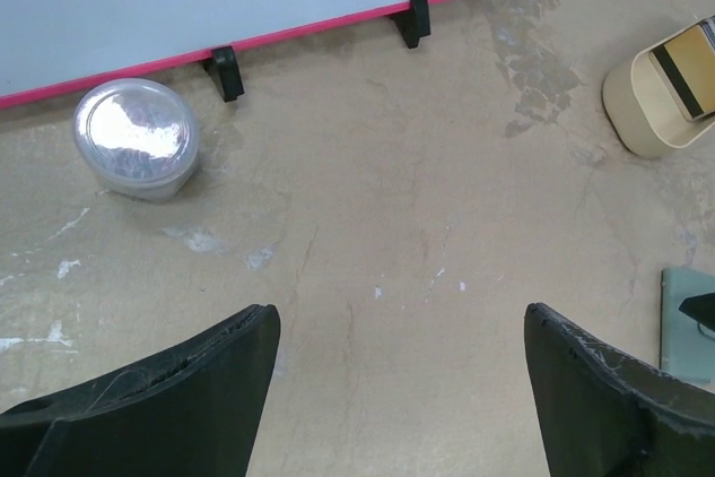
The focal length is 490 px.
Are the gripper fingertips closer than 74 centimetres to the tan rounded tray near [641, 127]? Yes.
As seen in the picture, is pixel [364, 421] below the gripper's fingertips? Yes.
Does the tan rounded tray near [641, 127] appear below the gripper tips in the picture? No.
